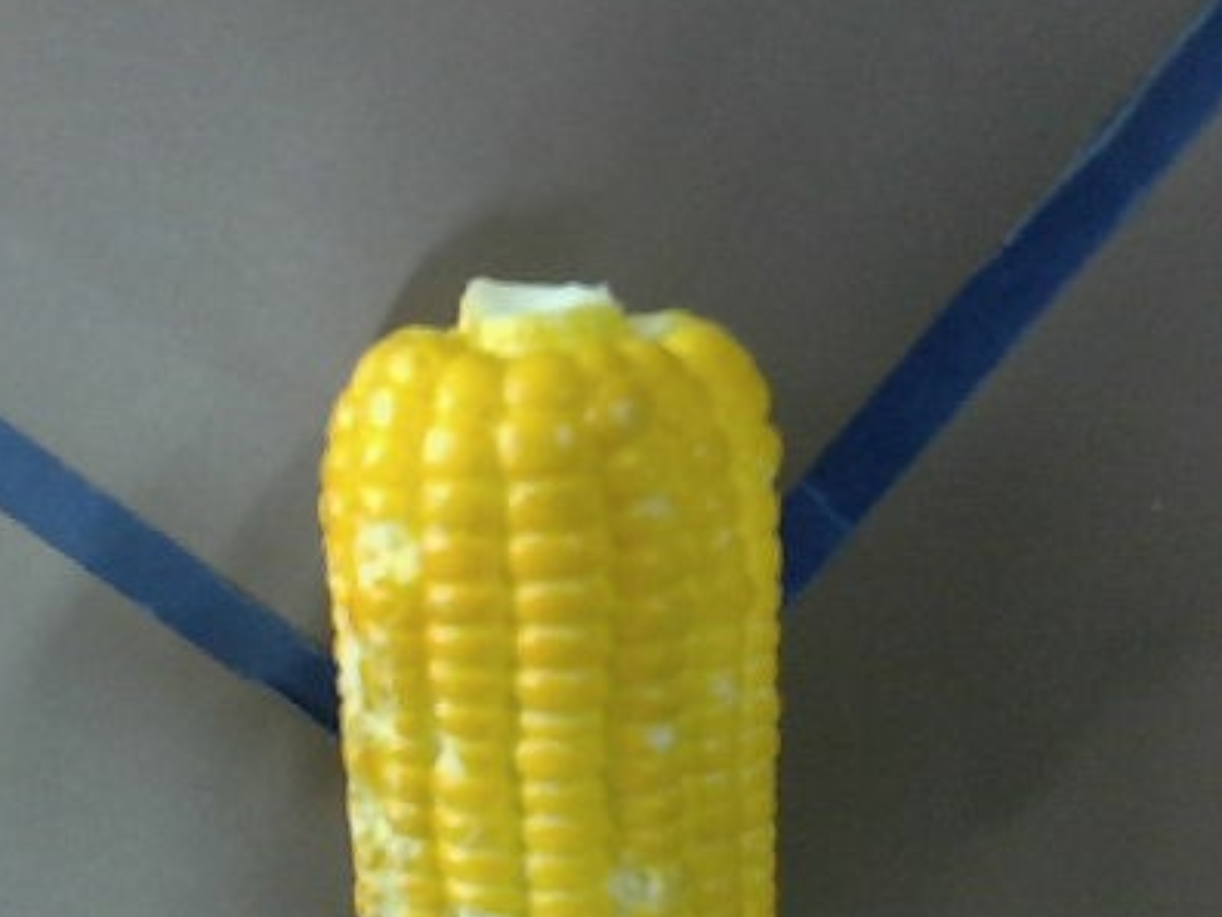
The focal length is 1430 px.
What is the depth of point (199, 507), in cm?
18.3
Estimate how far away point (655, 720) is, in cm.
13.9
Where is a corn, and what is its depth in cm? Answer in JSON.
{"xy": [550, 532], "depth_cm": 13.3}
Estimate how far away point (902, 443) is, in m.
0.181
